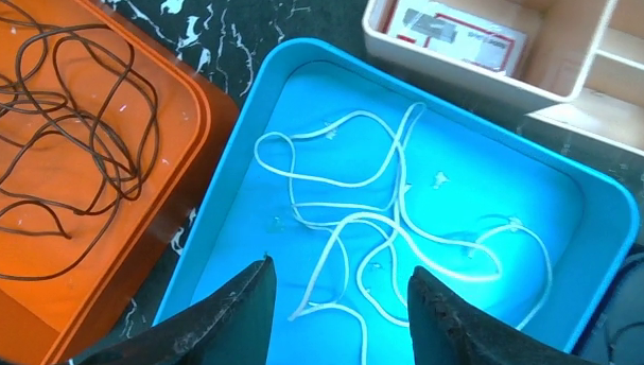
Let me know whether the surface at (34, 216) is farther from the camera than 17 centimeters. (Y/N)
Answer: Y
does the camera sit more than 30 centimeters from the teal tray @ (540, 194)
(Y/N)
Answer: N
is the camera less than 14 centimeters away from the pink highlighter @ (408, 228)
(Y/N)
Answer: I can't answer that: there isn't a pink highlighter in the photo.
